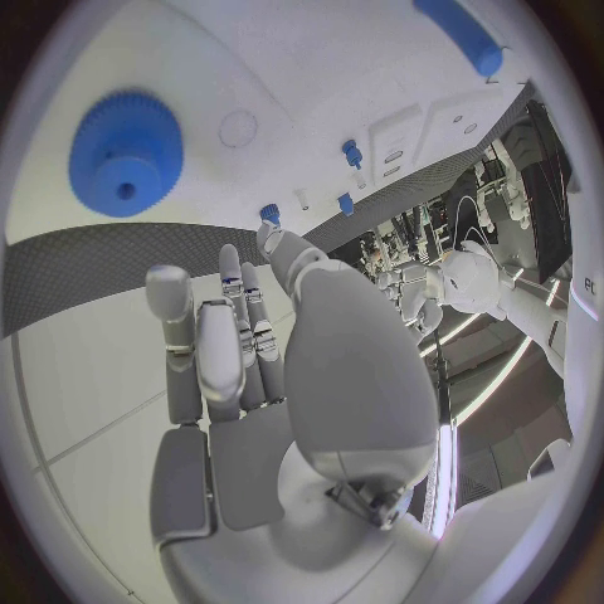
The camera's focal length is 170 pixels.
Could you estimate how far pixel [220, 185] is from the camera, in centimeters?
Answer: Roughly 12.0 centimeters.
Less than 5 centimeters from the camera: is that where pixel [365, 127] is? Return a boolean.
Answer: False
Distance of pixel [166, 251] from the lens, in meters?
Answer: It's 0.164 meters away.
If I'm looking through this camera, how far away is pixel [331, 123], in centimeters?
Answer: Its depth is about 10.1 centimeters.
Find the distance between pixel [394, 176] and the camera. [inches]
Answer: Its depth is about 8.5 inches.
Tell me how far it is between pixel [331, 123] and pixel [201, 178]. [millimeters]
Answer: It's about 102 millimeters.
